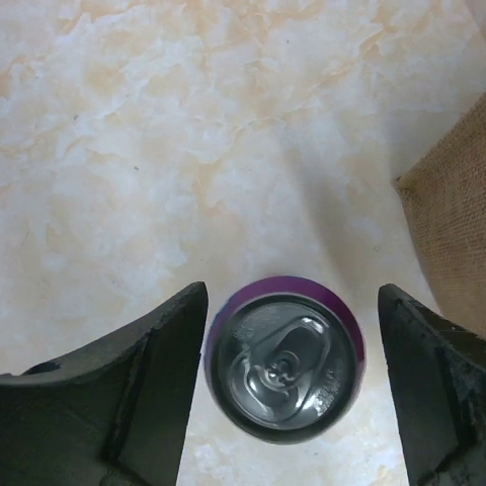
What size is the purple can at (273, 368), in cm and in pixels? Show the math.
True size: about 6.0 cm
Edge pixels: (227, 415), (341, 301)
Size in pixels = sqrt((341 - 227)^2 + (415 - 301)^2) = 161 px
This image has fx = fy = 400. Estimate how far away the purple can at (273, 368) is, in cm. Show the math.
Depth = focal length * true size / size in pixels = 400 * 6.0 / 161 = 14.9 cm
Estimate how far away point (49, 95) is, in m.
0.28
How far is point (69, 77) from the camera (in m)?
0.28
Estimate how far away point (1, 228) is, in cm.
27.0
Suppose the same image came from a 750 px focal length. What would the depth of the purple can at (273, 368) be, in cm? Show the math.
Depth = focal length * true size / size in pixels = 750 * 6.0 / 161 = 28.0 cm
